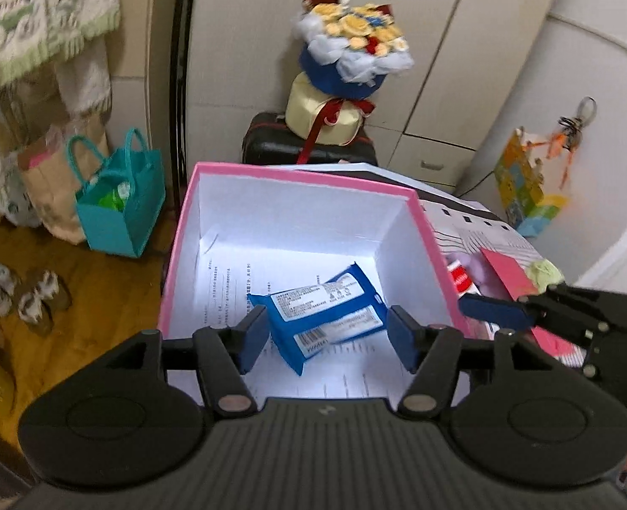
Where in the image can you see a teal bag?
[119,206]

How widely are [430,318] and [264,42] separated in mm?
793

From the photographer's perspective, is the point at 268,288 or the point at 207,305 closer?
the point at 207,305

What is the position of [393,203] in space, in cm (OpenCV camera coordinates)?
(7.8, -5.0, 29.8)

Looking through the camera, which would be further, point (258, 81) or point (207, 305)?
point (258, 81)

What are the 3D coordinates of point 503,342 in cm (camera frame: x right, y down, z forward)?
(6.0, 2.9, 8.5)

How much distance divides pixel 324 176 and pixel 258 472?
250 millimetres

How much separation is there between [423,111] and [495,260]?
73.6 cm

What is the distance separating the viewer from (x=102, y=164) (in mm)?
803

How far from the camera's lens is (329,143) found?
0.746m

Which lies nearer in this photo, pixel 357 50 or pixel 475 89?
pixel 357 50

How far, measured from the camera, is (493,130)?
3.205ft

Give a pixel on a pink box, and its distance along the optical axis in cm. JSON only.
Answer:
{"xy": [182, 235], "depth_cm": 21.1}

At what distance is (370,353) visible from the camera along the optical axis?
0.295 meters

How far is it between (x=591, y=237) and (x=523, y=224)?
0.696ft

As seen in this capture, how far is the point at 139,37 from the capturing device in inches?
26.93

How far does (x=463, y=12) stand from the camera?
63.2cm

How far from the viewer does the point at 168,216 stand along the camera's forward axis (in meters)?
1.127

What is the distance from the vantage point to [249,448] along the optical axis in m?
0.046
